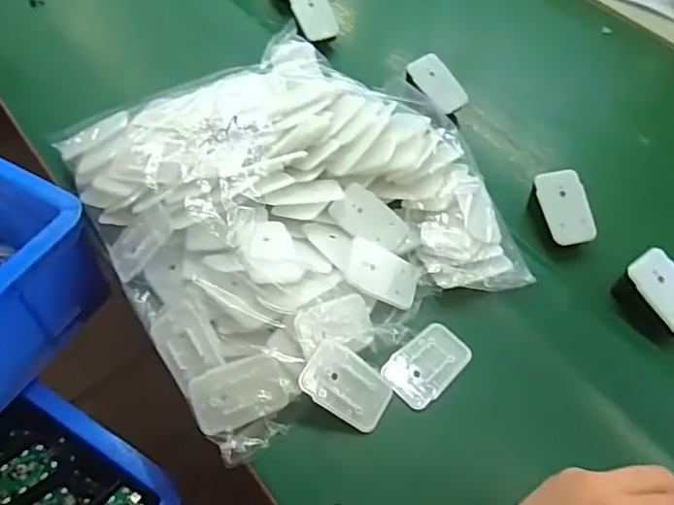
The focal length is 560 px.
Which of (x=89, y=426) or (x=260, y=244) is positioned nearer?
(x=260, y=244)

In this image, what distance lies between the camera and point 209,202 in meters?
0.437

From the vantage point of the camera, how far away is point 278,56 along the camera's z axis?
56.8 centimetres

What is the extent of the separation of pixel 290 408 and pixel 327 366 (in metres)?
0.041

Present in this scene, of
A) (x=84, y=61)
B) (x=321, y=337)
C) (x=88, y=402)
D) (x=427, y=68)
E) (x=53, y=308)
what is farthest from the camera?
(x=88, y=402)

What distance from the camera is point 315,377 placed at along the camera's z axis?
413 millimetres

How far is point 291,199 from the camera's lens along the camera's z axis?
0.493 metres

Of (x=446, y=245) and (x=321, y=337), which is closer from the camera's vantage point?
(x=321, y=337)

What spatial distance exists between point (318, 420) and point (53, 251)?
28.0 cm

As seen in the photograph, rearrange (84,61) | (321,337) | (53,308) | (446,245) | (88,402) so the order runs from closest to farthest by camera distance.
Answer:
(321,337), (446,245), (53,308), (84,61), (88,402)

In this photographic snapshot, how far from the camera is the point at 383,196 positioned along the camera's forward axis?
51.8 centimetres

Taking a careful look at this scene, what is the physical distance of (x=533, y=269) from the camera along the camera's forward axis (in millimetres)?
500

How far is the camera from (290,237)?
466 millimetres

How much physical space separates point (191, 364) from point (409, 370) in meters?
0.168

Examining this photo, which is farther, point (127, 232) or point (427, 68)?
point (427, 68)

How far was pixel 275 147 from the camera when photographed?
1.605ft

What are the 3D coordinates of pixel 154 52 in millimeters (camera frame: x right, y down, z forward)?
(-226, -248, 699)

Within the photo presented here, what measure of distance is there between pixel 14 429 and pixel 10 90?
0.355 meters

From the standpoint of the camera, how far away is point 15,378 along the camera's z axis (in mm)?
519

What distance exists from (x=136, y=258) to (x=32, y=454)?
215mm

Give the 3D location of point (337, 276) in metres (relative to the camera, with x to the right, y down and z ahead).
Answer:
(0.000, 0.019, 0.450)

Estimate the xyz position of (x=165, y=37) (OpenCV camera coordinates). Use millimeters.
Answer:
(-217, -272, 711)

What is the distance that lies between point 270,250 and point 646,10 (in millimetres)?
621
